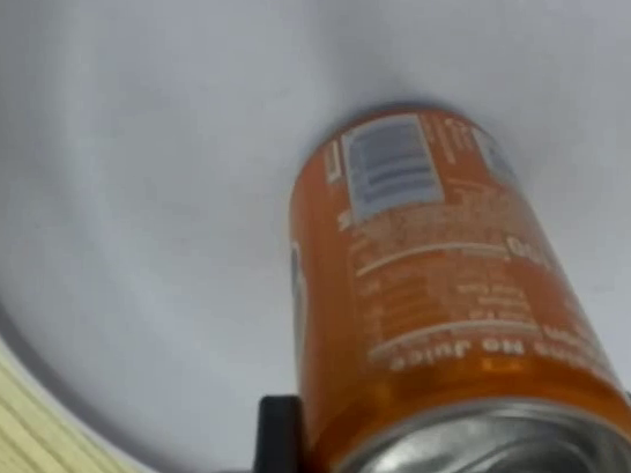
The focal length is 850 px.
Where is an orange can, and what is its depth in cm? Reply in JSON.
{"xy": [470, 415], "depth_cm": 11.9}
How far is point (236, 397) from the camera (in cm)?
24.6
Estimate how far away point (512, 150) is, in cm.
20.7
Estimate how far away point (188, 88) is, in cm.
19.3
